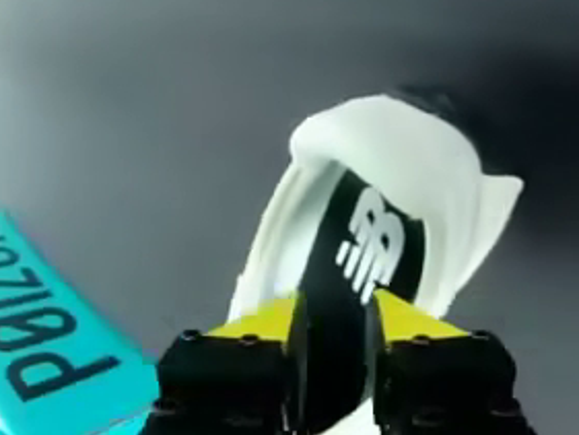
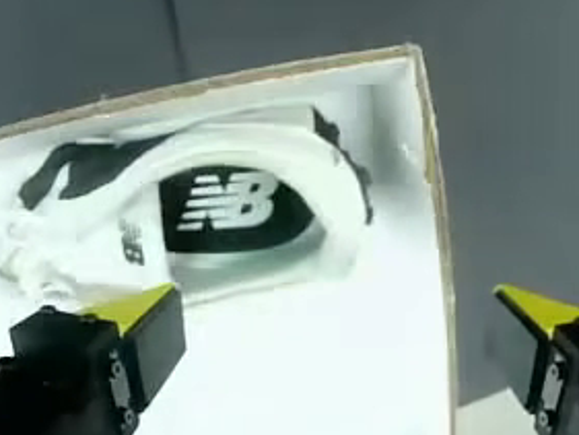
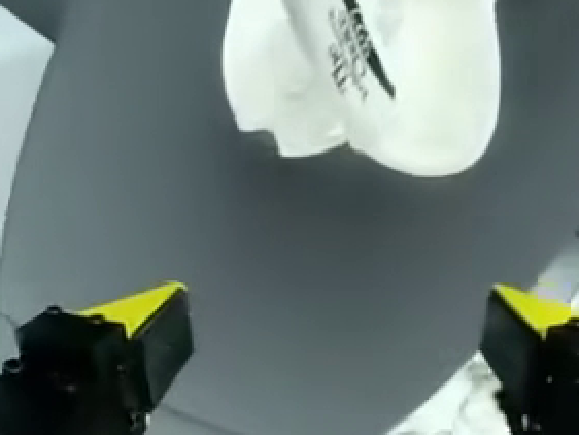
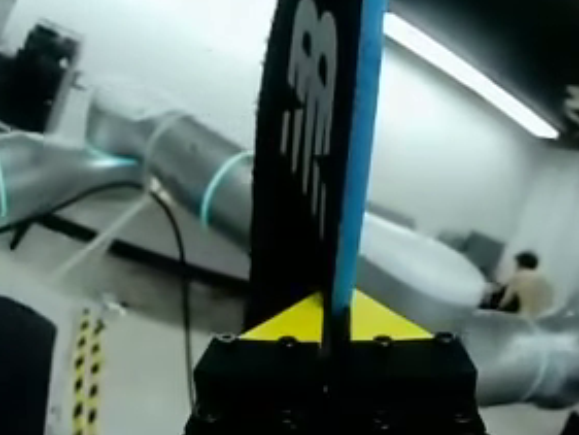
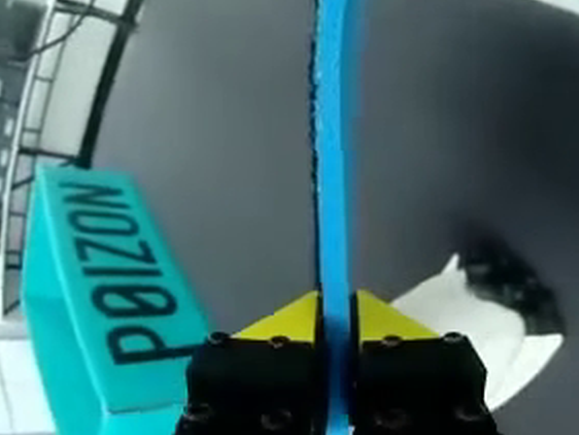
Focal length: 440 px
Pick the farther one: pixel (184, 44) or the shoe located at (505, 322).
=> pixel (184, 44)
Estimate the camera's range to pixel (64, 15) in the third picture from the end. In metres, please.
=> 0.217
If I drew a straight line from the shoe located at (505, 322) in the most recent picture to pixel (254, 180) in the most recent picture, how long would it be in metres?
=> 0.293
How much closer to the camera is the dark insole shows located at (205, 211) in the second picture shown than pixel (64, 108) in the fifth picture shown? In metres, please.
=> 2.583
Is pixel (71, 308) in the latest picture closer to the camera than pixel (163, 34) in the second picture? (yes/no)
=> No.
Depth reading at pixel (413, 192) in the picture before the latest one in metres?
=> 3.831
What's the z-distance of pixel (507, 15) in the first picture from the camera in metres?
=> 0.183
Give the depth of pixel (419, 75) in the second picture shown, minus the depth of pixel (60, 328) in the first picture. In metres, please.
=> -0.205
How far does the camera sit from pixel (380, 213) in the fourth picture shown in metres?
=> 3.779
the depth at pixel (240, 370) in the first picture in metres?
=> 0.086
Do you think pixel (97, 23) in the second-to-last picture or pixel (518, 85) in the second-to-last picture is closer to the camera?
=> pixel (97, 23) in the second-to-last picture
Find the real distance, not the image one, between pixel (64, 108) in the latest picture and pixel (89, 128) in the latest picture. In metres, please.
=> 0.270
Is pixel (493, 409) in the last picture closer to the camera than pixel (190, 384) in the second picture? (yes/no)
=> Yes.
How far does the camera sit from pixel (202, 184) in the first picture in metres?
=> 0.304
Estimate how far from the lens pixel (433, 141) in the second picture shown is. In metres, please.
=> 0.170
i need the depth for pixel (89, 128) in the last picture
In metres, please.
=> 3.031
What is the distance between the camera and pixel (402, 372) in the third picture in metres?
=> 0.326
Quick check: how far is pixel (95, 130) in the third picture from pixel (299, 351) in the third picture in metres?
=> 0.209
